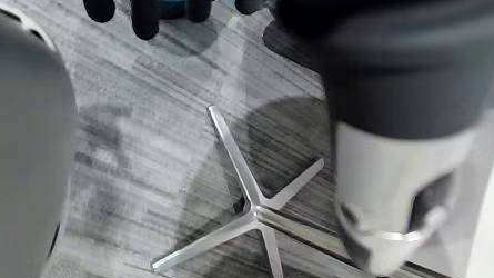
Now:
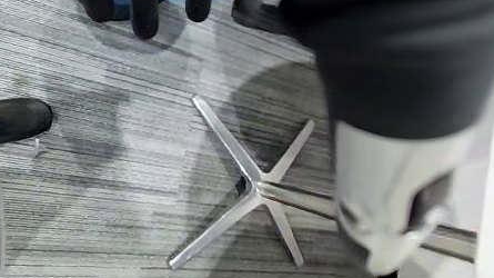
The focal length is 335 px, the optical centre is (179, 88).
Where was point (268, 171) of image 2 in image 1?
[269, 197]
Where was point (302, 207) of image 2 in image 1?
[297, 236]
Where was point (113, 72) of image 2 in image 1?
[141, 65]
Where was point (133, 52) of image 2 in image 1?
[164, 51]
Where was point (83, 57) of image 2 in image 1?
[117, 44]
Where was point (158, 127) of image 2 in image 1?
[170, 127]
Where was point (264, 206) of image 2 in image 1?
[259, 232]
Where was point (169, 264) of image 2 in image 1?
[152, 266]
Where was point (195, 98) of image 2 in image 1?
[212, 108]
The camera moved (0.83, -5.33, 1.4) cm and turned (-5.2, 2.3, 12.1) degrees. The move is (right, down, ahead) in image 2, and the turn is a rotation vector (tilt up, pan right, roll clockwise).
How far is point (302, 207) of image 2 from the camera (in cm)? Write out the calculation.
Match in image 1: (297, 236)
Lens distortion: small
Without the rotation = (297, 236) rotated by (5.2, -2.3, -12.1) degrees = (303, 174)
Parallax in y = 174 - 207 = -33 px
Pixels from centre = 174 - 88 = 86 px
Depth = (focal length * move down - pixels from centre * move ahead) / parallax = (335 * (-5.33) - 86 * 1.4) / (-33) = (-1785.55 - 120.4) / (-33) = -1905.95 / (-33) = 57.8 cm
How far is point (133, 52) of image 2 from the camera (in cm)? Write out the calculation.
Match in image 1: (164, 51)
Lens distortion: small
Without the rotation = (164, 51) rotated by (5.2, -2.3, -12.1) degrees = (139, 25)
Parallax in y = 25 - 52 = -27 px
Pixels from centre = 25 - 88 = -63 px
Depth = (focal length * move down - pixels from centre * move ahead) / parallax = (335 * (-5.33) - (-63) * 1.4) / (-27) = (-1785.55 - (-88.2)) / (-27) = -1697.35 / (-27) = 62.9 cm
